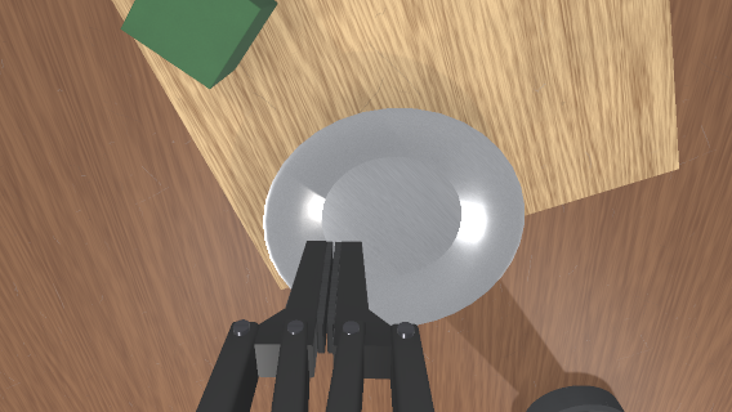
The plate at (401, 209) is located 13.0 cm from the end effector's fingertips.
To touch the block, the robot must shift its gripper 6.6 cm left, 8.8 cm up and 6.3 cm forward.
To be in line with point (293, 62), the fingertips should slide 3.1 cm left.
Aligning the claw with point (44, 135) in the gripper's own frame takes 19.9 cm left and 0.9 cm up.
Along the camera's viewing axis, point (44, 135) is 26.3 cm out.
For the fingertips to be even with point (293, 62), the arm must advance 11.4 cm.
